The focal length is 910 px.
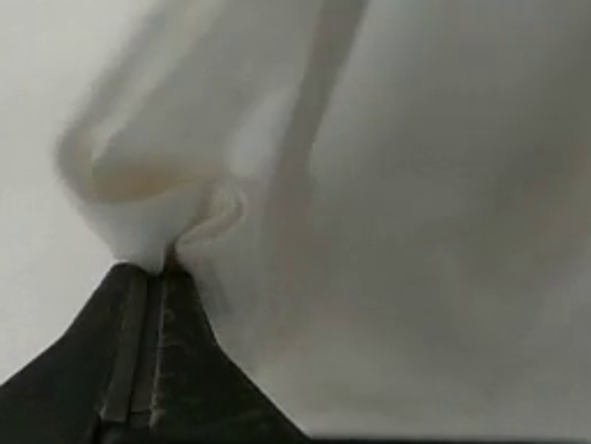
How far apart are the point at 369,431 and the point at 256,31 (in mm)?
69

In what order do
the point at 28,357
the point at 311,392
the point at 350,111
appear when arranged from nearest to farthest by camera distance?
the point at 350,111
the point at 311,392
the point at 28,357

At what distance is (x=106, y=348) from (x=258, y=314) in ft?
0.14

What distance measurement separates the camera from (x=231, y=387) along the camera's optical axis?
0.308 ft

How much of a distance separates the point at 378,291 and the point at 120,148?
1.83 inches

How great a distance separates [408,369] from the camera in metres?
0.15

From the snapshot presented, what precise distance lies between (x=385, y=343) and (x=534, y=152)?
0.04 metres

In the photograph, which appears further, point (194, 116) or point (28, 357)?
point (28, 357)

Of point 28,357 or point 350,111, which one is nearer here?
point 350,111

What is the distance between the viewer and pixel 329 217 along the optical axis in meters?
0.14

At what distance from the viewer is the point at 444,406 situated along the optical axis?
15.2cm

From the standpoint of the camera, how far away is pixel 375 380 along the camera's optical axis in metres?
0.15

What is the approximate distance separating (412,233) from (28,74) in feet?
0.25

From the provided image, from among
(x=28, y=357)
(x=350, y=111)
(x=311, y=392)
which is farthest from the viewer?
(x=28, y=357)

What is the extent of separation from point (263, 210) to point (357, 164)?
0.051 feet

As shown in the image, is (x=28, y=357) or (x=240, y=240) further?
(x=28, y=357)

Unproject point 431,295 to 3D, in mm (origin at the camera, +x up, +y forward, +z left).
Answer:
(-11, 144, -21)

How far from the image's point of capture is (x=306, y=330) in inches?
5.76

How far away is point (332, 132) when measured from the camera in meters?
0.13

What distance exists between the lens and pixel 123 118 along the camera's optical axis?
0.14 m

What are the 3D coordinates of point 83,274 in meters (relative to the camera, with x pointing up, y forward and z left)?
(-0.011, 0.181, 0.043)

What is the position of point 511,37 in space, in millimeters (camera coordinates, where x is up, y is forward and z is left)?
(25, 126, -29)

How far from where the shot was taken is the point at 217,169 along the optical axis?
13.7 cm
